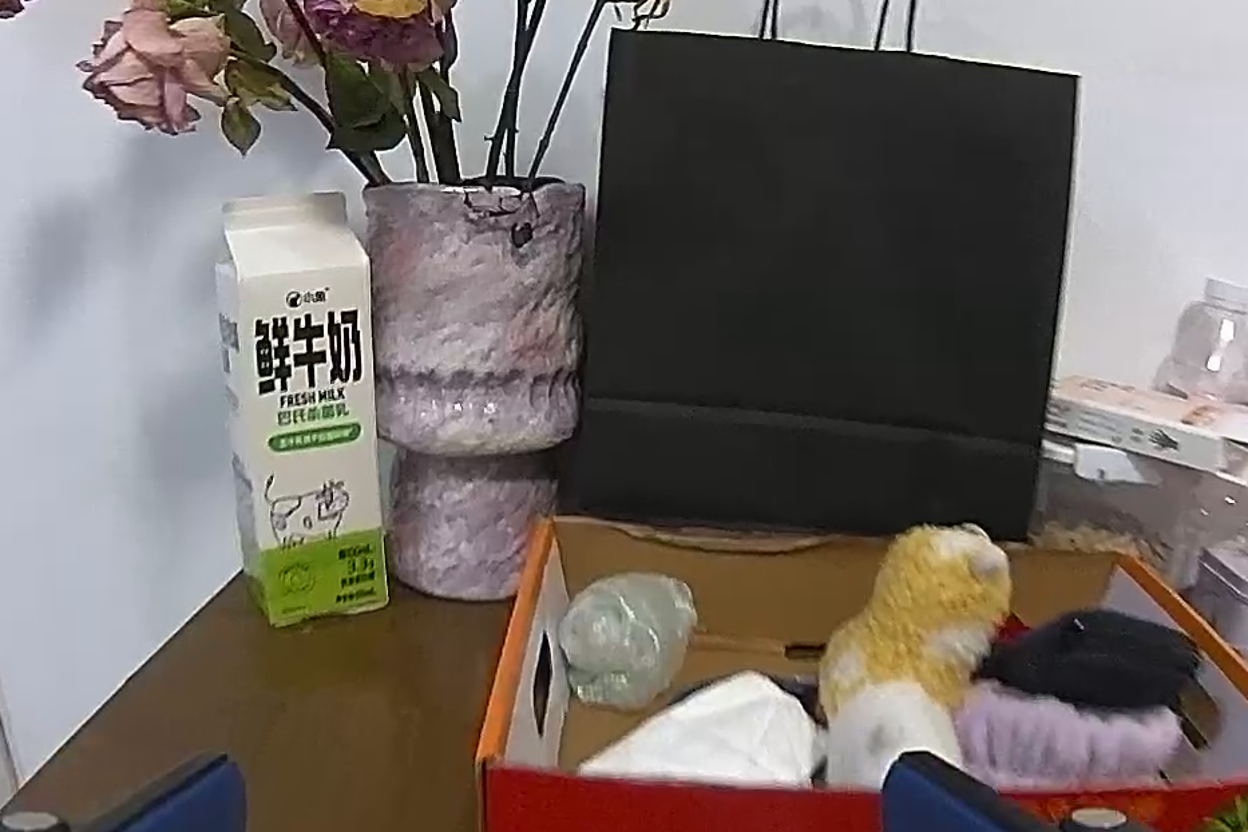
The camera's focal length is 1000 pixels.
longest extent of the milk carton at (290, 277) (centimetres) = 23.3
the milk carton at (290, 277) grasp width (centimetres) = 7.9
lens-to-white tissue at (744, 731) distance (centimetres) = 41.2
